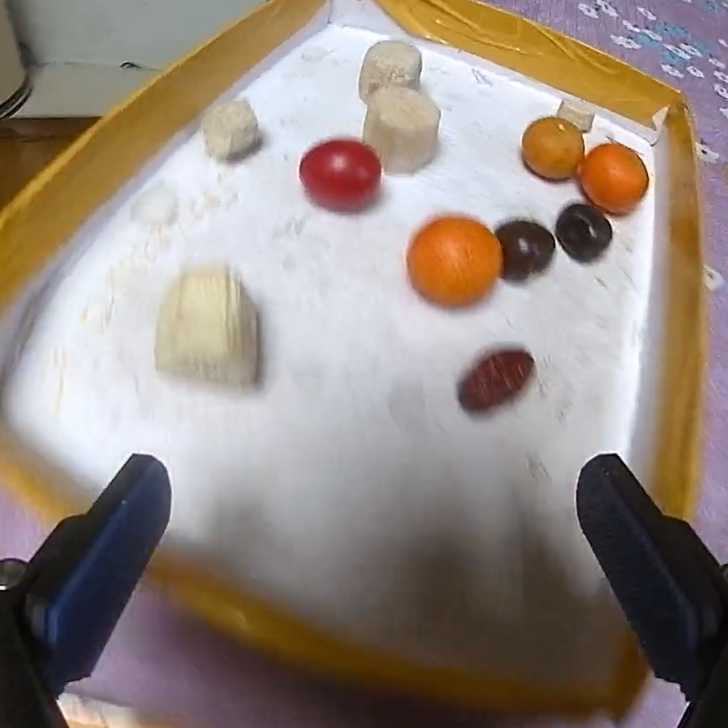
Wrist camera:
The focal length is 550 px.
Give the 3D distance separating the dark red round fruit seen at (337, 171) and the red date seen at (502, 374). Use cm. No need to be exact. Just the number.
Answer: 10
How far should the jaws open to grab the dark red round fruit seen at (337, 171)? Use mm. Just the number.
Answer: 32
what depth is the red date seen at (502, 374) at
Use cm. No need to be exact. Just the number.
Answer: 18
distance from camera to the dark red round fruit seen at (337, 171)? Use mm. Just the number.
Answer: 211
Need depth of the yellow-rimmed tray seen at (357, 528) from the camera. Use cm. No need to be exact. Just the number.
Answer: 15
